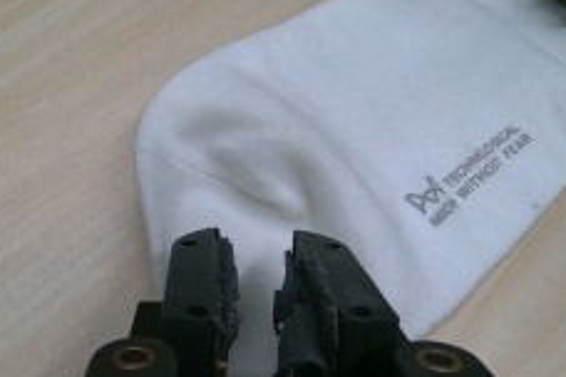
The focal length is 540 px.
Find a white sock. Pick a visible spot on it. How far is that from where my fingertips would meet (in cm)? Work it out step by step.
Where the fingertips would meet: at (257, 286), depth ~ 11.4 cm
White sock: at (390, 125), depth ~ 13.0 cm
Forward = object depth - fingertip depth = 13.0 - 11.4 = 1.6 cm
Right of the fingertips ~ 3.4 cm
Down from the fingertips ~ -3.8 cm
Distance = sqrt(forward**2 + right**2 + down**2) = sqrt(1.6**2 + 3.4**2 + (-3.8)**2) = 5.3 cm
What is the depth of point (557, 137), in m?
0.143
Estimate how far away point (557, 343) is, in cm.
12.1
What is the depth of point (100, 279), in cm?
11.6
